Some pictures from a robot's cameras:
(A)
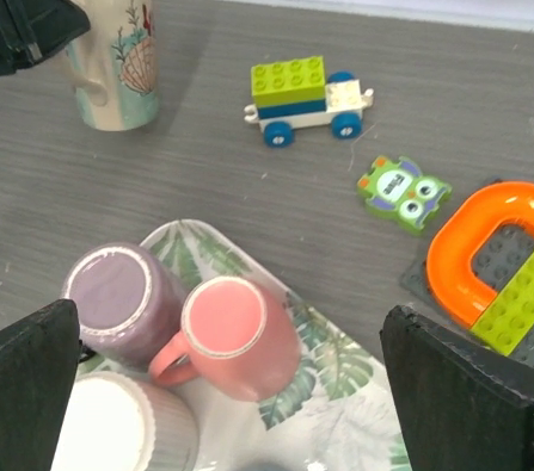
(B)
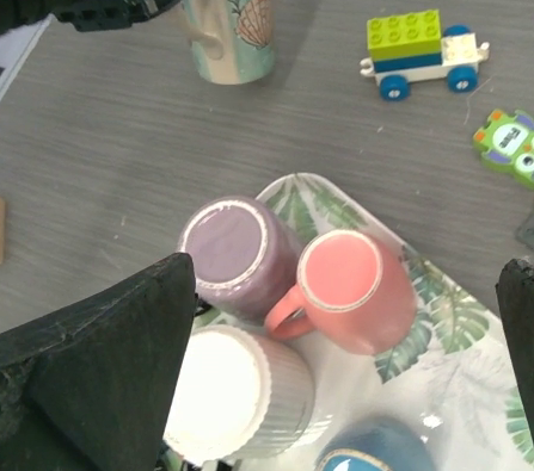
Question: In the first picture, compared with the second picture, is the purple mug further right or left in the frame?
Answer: Left.

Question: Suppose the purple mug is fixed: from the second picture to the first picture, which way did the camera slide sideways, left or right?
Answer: Right.

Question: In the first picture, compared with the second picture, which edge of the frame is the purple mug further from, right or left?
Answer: Right.

